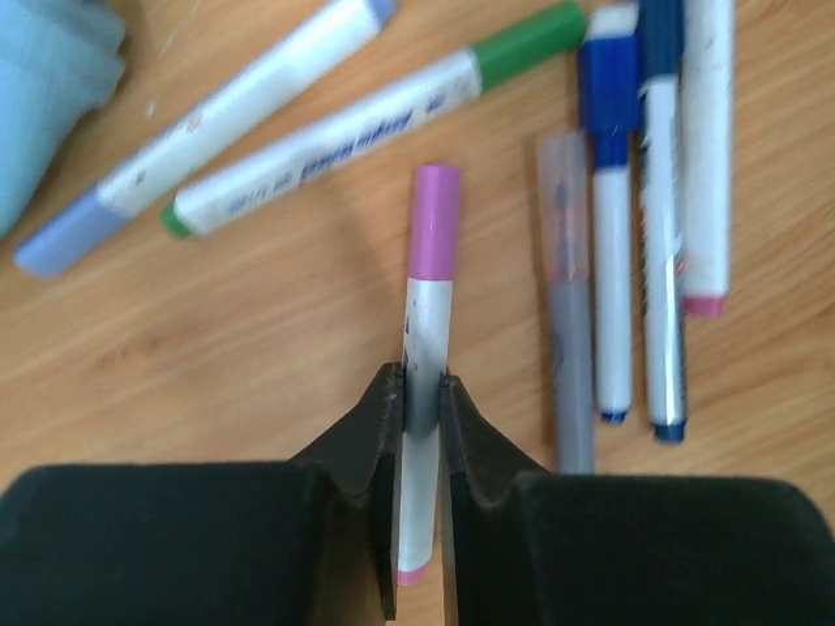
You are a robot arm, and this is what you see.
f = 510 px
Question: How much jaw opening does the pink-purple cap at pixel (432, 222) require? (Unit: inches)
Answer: 0.5 in

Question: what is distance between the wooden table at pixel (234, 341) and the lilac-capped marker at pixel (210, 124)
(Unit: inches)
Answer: 2.4 in

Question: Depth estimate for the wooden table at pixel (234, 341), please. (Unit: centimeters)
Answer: 15.2 cm

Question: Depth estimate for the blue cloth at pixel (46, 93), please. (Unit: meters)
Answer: 0.117 m

